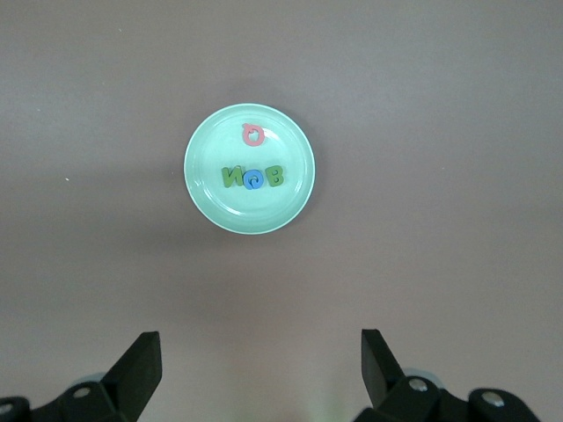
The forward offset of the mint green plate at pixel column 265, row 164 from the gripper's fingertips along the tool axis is 38 cm.
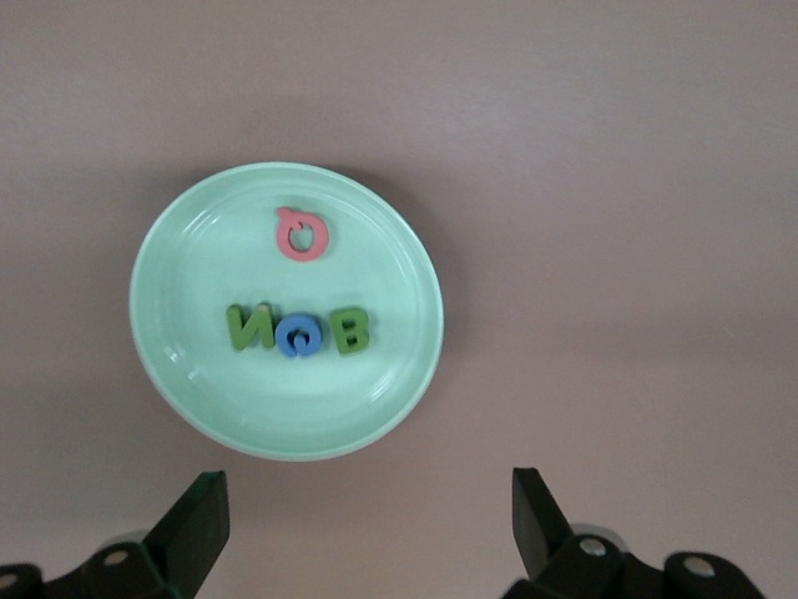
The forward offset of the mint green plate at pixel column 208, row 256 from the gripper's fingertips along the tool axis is 16 cm.
